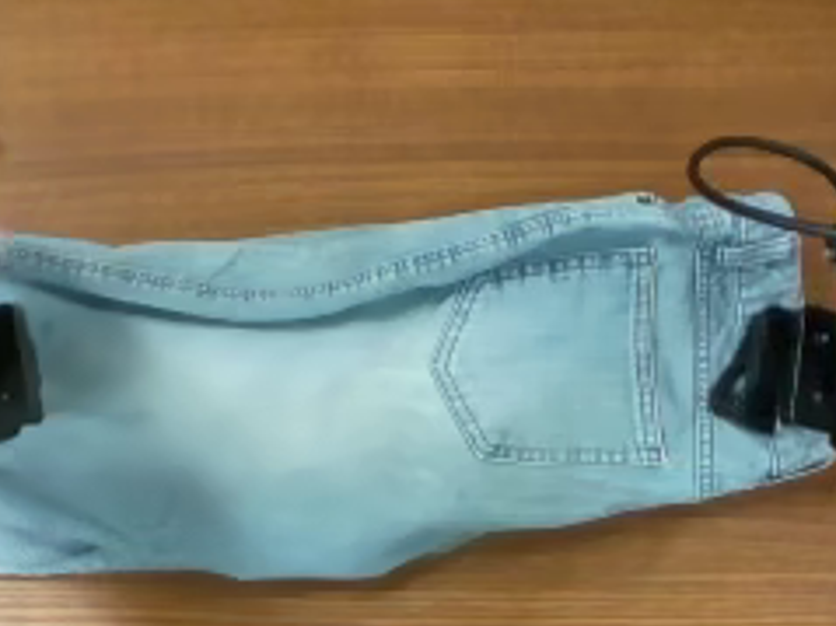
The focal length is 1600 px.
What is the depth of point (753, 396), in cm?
84.4
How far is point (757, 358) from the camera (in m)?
0.84
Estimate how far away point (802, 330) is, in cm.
82.8
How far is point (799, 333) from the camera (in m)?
0.83
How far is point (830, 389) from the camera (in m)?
0.83
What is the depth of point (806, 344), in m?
0.83
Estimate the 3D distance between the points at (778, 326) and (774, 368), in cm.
2.3
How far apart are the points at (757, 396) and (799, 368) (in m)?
0.03
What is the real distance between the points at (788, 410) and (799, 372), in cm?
2.0
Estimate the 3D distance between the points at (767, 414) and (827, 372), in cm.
3.8
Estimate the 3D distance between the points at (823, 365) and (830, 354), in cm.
0.7
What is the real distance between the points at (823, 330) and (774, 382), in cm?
3.7
